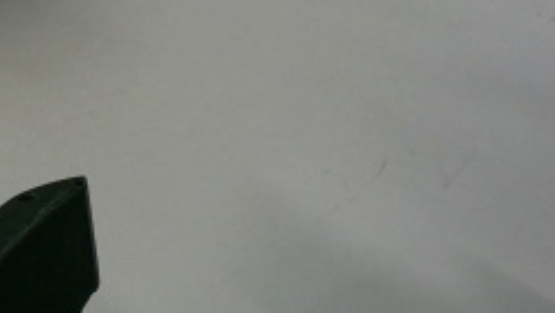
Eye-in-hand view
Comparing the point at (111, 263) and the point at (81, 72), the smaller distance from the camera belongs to the point at (111, 263).
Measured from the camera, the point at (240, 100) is 17.8 centimetres away.
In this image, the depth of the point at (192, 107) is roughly 18.1 centimetres.
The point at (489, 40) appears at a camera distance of 16.7 centimetres.
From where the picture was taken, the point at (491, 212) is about 13.2 centimetres away.
